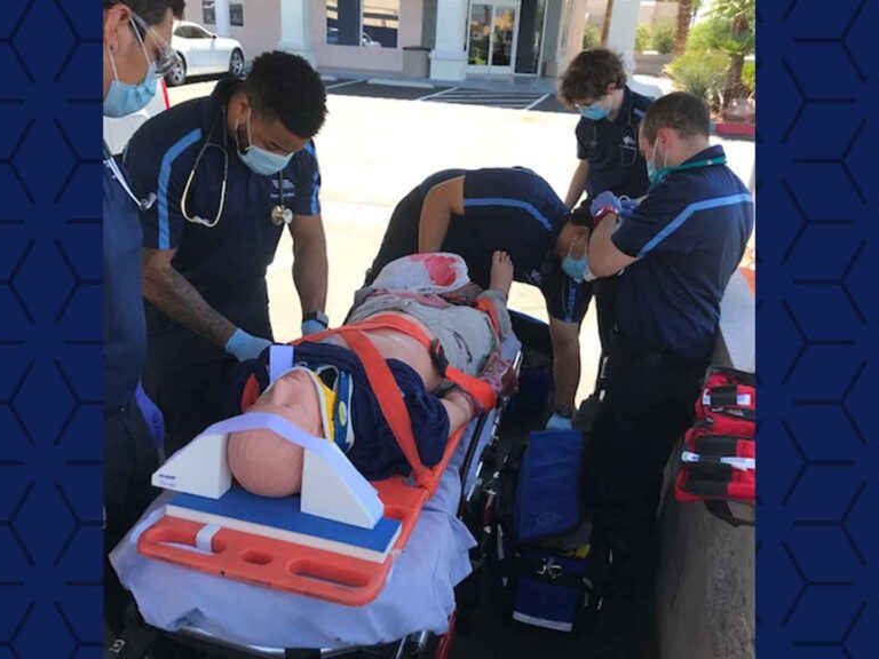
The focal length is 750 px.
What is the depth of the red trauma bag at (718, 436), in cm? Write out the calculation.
Opposite edges: (727, 366), (727, 521)
Physical size ≈ 34.0 cm
Size in the image = 521 - 366 = 155 px
Depth = focal length × physical size / size in the image = 750 × 34.0 / 155 = 164.5 cm
